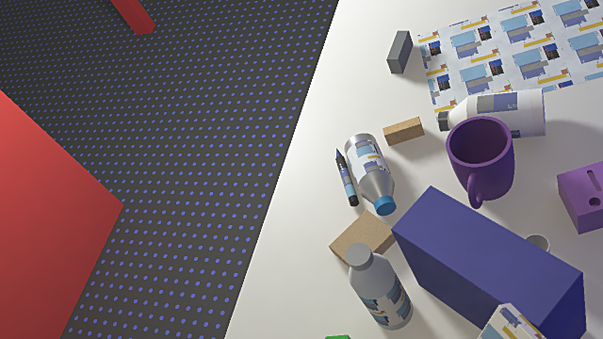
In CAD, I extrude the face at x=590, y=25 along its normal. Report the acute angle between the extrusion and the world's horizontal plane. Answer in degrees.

90°

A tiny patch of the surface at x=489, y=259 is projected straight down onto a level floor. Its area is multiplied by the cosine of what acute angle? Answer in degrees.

0°

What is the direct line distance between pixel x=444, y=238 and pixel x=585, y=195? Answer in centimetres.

22cm

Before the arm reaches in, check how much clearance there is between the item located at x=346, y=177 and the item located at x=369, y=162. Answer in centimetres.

1cm

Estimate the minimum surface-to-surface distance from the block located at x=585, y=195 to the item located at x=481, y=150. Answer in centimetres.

6cm

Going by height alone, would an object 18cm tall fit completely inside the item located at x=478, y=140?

no

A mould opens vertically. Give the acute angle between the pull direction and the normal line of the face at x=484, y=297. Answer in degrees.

89°

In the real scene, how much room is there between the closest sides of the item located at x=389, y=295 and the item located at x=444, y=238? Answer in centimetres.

2cm

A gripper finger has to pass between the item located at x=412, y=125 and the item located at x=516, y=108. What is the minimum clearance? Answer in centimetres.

3cm

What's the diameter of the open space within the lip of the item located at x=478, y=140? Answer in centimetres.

7cm

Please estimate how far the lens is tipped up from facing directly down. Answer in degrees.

43°

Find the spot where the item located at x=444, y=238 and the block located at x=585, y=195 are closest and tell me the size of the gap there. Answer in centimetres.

10cm

